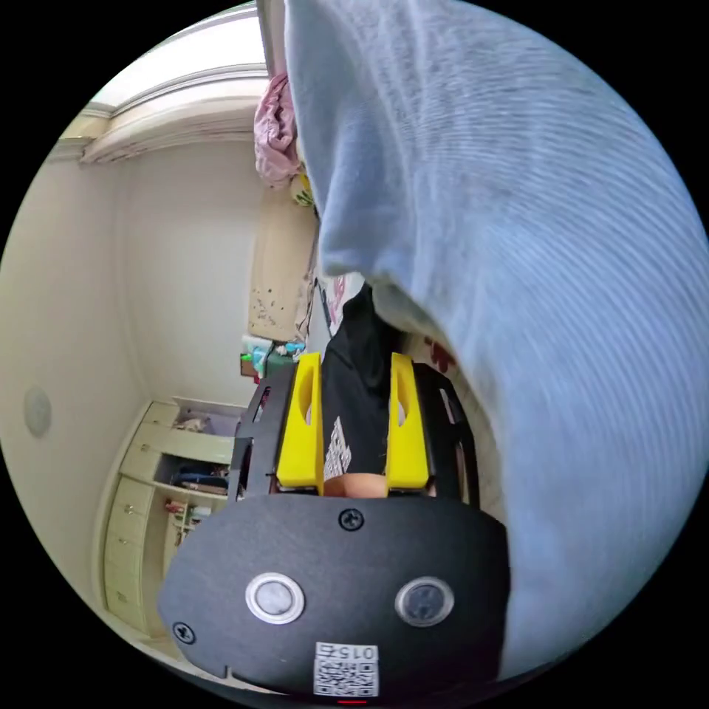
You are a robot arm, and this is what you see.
1. How far from the camera would you say point 198,269 is (meters)?
about 2.00 metres
2. Tell me how far into the scene point 304,264 sits, measured from the camera. (Unit: meters)
about 2.11 metres
3. Depth to point 266,319, please. (Unit: meters)
about 2.45 metres
4. depth of point 244,303
(Unit: meters)
about 2.38 metres
5. If I'm looking through this camera, how far away is point 199,253 (meters)?
about 1.90 metres
